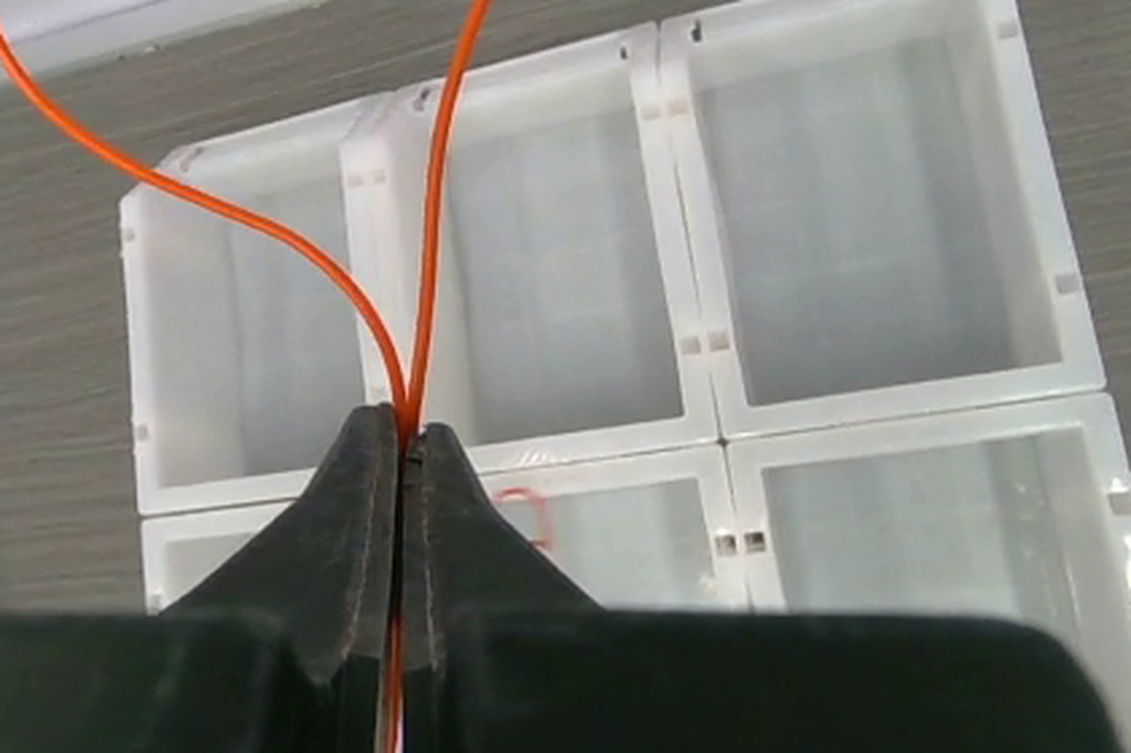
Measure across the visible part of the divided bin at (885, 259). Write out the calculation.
True size: about 11.8 cm
Edges: (692, 229), (1051, 164)
Apparent size = sqrt((1051 - 692)^2 + (229 - 164)^2) = 365 px
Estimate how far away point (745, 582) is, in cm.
35.7
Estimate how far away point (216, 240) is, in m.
0.515
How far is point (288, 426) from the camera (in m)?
0.509
